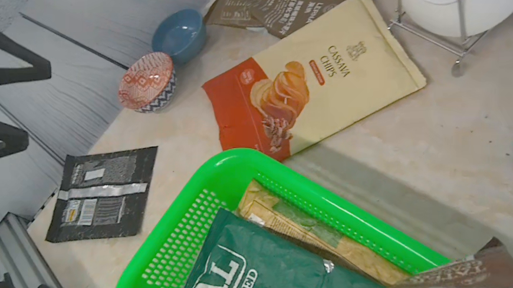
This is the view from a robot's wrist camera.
How big is the cream-and-orange chips bag at [338, 70] along its longest side? Give it in m. -> 0.285
the depth at the cream-and-orange chips bag at [338, 70]? Give it in m. -> 0.568
